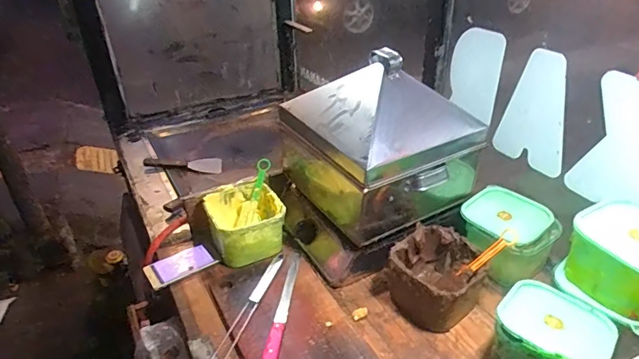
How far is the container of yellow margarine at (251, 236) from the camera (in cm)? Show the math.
Edges: (237, 184), (260, 260)
Actual span ≈ 16.9 cm
Span in pixels = √((260 - 237)² + (260 - 184)²) = 79 px
Focal length ≈ 440 px
Depth = focal length × actual span / span in pixels = 440 × 16.9 / 79 = 94.1 cm
